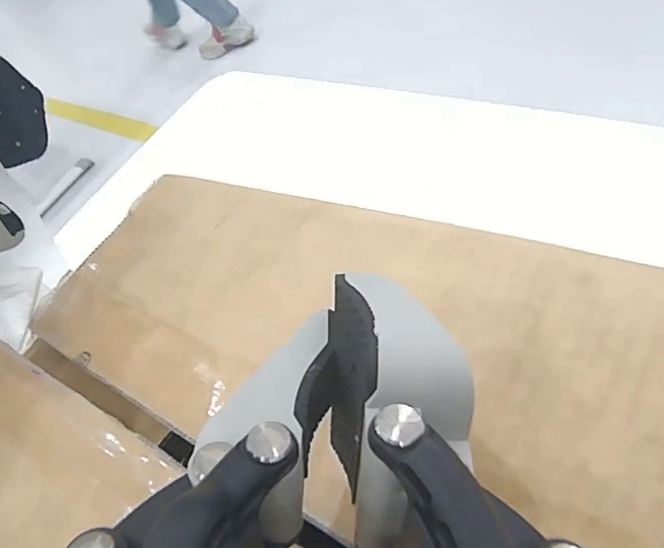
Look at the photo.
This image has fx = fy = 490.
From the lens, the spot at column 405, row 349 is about 9.4 centimetres away.
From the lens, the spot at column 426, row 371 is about 9.3 centimetres away.
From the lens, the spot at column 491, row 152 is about 43.4 centimetres away.
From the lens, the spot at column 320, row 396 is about 10.5 centimetres away.
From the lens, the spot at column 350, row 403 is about 10.6 centimetres away.
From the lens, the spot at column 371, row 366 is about 9.7 centimetres away.
